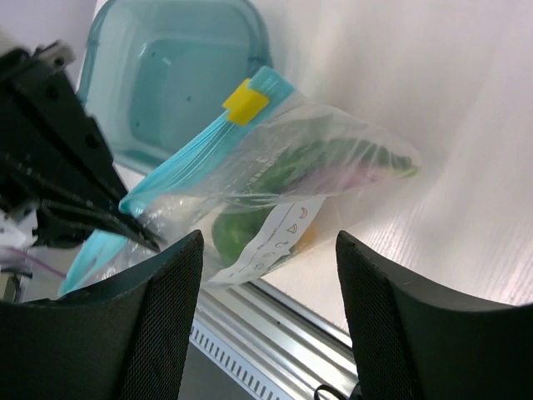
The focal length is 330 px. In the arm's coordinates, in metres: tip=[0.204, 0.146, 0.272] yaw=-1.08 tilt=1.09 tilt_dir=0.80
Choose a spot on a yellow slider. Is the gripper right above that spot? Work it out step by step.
Yellow slider: pixel (242, 102)
Going straight down, the gripper lands at: (387, 239)
Error right in the picture ≈ -0.016 m
Error up in the picture ≈ 0.070 m
Picture right, in the arm's axes = (cos(yaw), sin(yaw)) = (cos(-1.08), sin(-1.08)) = (0.471, -0.882)
Picture up, in the arm's axes = (-sin(yaw), cos(yaw)) = (0.882, 0.471)
Move = error right × picture right + error up × picture up = -0.016 × (0.471, -0.882) + 0.070 × (0.882, 0.471) = (0.054, 0.047) m
Target = tip + move = (0.204, 0.146) + (0.054, 0.047) = (0.258, 0.193) m
Distance to move = √(0.054² + 0.047²) = 0.072 m
Lined up (within 0.02 m)? 0.072 ≥ 0.02, so no
